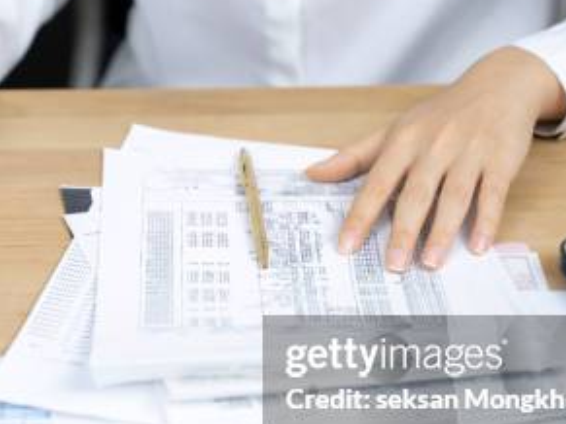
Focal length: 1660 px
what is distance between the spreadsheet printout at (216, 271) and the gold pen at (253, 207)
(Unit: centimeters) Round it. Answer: 6
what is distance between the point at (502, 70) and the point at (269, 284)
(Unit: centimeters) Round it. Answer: 23
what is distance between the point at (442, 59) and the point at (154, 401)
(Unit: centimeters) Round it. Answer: 49
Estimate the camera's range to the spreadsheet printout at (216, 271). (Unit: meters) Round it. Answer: 0.83
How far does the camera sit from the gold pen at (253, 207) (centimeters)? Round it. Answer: 87
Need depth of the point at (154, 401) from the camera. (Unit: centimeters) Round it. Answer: 77
